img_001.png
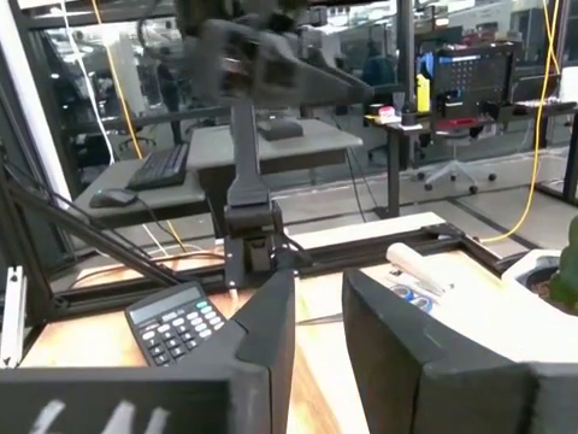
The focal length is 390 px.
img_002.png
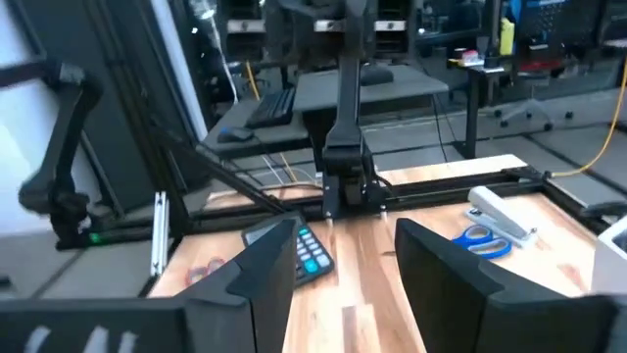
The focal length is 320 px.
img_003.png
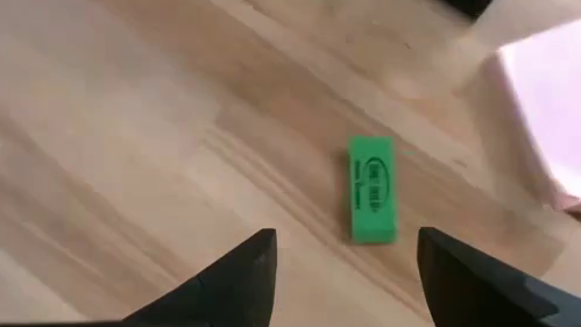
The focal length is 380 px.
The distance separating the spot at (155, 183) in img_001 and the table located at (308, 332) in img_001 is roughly 701 mm.
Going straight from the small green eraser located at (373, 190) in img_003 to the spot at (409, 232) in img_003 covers 26 mm.
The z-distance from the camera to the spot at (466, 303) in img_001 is 571 mm.
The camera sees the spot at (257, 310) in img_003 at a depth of 82 mm.
